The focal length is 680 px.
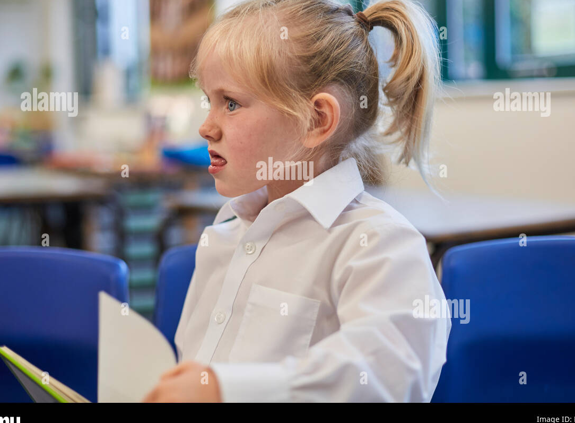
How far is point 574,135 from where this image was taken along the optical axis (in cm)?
225

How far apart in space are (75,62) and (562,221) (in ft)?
24.0

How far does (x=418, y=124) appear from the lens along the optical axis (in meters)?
0.93

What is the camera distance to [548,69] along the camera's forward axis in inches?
104

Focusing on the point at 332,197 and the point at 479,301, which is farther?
the point at 479,301

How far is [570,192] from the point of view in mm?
2261

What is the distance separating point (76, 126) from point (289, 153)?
740cm

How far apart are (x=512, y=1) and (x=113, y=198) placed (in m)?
1.86

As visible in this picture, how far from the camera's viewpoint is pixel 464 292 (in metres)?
1.10

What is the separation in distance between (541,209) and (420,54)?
1.15 meters

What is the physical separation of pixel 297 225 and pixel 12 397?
60 centimetres

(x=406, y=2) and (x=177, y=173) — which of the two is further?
(x=177, y=173)

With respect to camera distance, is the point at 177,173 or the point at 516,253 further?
the point at 177,173

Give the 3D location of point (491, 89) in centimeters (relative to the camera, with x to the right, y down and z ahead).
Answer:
(81, -48, 271)

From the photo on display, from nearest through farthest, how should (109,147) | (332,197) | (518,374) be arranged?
(332,197)
(518,374)
(109,147)

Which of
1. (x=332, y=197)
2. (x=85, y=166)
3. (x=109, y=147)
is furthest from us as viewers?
(x=109, y=147)

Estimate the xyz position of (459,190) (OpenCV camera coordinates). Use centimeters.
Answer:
(69, -9, 274)

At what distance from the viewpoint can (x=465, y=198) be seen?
7.34 ft

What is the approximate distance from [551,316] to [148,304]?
2.13 meters

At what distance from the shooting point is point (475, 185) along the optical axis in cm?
267

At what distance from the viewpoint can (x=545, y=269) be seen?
3.65 ft

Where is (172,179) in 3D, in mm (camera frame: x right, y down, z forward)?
(-508, -143, 3017)

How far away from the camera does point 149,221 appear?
9.87 feet
